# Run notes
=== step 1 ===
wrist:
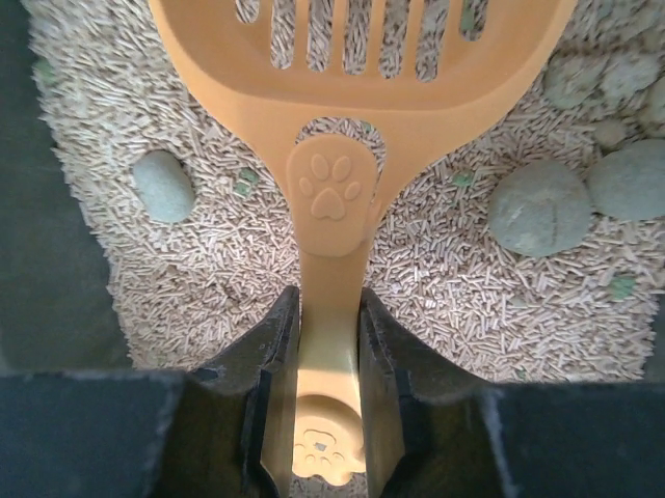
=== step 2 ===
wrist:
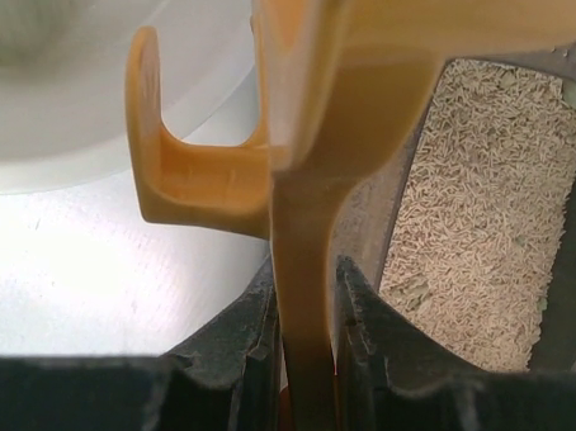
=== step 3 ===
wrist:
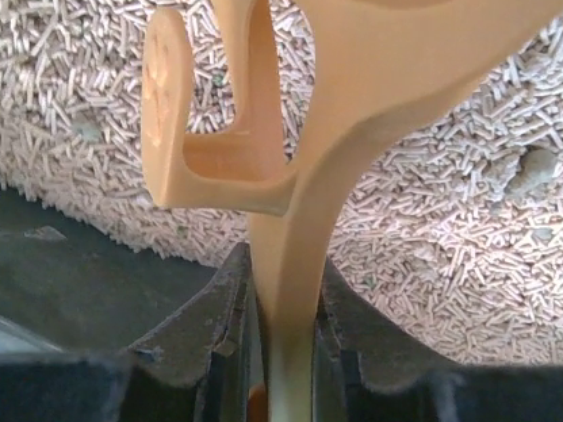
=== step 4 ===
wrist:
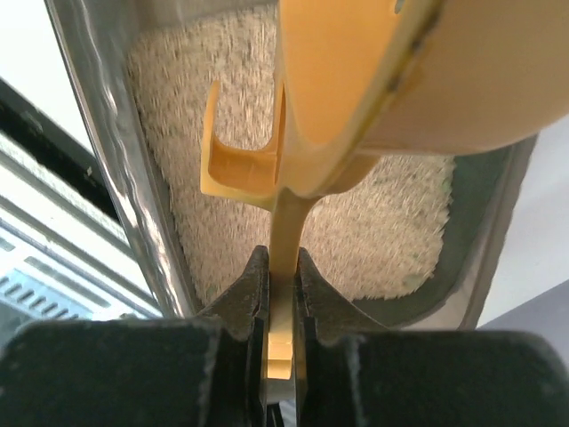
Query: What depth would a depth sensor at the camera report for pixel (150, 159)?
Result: Around 23.2 centimeters.
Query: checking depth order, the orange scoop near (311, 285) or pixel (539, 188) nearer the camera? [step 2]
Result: The orange scoop near (311, 285).
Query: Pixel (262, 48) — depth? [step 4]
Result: Around 21.5 centimeters.
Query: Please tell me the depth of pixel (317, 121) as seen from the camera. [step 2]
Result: Around 7.4 centimeters.
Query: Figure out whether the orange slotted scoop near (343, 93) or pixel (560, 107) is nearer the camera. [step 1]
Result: The orange slotted scoop near (343, 93).
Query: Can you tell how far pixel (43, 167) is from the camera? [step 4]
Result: Around 24.1 centimeters.
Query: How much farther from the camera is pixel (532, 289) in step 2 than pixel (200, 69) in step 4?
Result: 14.9 centimeters.
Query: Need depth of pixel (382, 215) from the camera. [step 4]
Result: Around 30.2 centimeters.
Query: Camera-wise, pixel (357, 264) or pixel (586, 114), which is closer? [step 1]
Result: Pixel (357, 264).
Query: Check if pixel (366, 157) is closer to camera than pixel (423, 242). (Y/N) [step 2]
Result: Y.
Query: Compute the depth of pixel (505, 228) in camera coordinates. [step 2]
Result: Around 33.4 centimeters.
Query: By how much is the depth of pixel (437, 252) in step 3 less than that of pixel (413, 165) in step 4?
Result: 11.4 centimeters.
